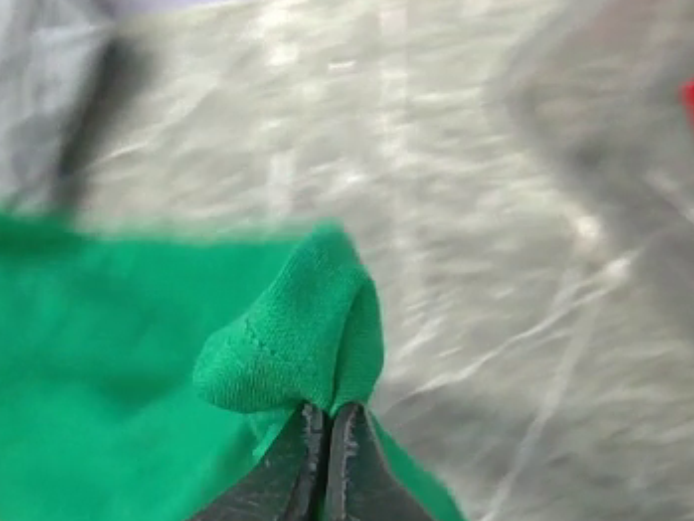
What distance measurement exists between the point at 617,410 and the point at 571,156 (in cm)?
17.9

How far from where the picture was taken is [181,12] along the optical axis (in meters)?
0.751

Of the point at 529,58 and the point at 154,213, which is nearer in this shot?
the point at 529,58

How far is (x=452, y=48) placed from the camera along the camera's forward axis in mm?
617

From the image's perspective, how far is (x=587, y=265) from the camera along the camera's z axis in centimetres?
51.2

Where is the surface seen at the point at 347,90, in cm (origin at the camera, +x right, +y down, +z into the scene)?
(0.0, -13.6, 64.2)

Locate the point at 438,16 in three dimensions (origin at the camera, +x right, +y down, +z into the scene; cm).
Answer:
(7.2, -19.1, 63.3)

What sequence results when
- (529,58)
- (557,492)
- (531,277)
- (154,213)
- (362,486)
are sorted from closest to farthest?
(362,486)
(557,492)
(531,277)
(529,58)
(154,213)

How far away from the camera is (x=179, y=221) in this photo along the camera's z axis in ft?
2.171

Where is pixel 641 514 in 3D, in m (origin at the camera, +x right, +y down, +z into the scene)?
(0.173, 0.149, 0.444)

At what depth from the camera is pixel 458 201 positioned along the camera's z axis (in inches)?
22.29

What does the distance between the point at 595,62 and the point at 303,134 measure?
0.754 ft

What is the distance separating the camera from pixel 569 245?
521 millimetres

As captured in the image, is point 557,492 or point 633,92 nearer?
point 557,492

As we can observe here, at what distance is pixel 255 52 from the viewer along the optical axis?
697mm

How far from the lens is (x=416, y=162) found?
592mm

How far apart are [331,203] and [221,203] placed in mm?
100

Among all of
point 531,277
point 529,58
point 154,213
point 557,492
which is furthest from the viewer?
point 154,213

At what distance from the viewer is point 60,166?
2.436ft

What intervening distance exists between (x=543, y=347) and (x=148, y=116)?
0.420m

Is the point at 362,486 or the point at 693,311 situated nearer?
the point at 362,486

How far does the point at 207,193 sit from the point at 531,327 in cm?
29.8

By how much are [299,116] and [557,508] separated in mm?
368
